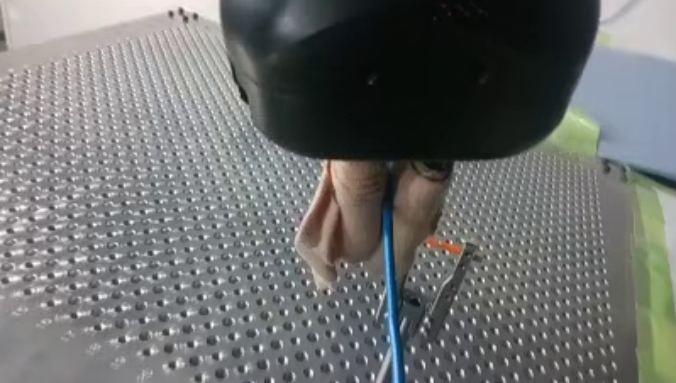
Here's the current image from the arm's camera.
**The spot at (617,263) from the spot at (570,349), distance?
A: 32.4 centimetres
B: 10.0 centimetres
C: 18.0 centimetres**
C

**What is the distance between the camera and the spot at (275,327)?
A: 184.6 centimetres
B: 38.3 centimetres
C: 405.3 centimetres
D: 84.1 centimetres**
B

**Can you measure the spot at (275,327) to the spot at (260,353)?
A: 3.8 centimetres
B: 2.6 centimetres**
B

**Estimate the real-world distance between the spot at (500,219) and the spot at (165,377).
A: 28.1 centimetres
B: 40.1 centimetres**
B

**Depth of the spot at (260,353) from the viewer?
A: 169.6 centimetres
B: 36.1 centimetres
C: 78.2 centimetres**
B

